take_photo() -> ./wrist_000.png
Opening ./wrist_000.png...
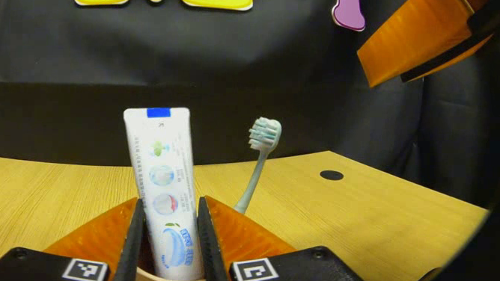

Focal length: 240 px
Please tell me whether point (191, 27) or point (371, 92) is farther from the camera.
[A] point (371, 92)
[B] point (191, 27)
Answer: A
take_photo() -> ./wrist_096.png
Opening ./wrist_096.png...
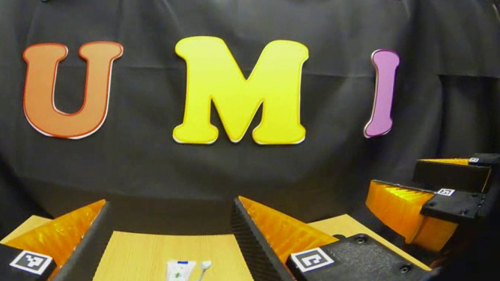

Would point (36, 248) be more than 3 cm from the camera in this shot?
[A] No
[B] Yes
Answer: B
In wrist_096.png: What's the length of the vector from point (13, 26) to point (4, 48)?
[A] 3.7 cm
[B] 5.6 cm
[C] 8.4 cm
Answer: C
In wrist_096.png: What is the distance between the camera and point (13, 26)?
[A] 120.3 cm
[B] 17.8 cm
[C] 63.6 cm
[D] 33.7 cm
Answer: D
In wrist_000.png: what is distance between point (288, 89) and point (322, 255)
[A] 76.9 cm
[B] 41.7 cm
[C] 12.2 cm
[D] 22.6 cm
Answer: B
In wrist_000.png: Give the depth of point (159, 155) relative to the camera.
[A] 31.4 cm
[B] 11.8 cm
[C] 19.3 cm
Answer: B
